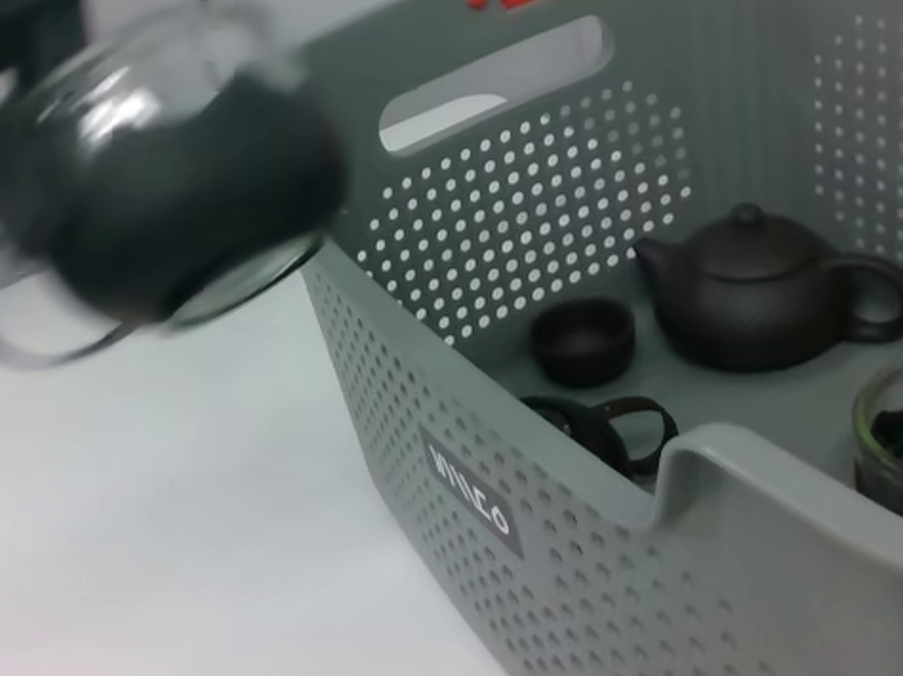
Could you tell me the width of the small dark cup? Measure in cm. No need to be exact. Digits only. 5
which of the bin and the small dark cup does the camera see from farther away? small dark cup
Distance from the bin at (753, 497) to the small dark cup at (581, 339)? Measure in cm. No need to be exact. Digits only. 34
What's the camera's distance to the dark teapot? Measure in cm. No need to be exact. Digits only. 49
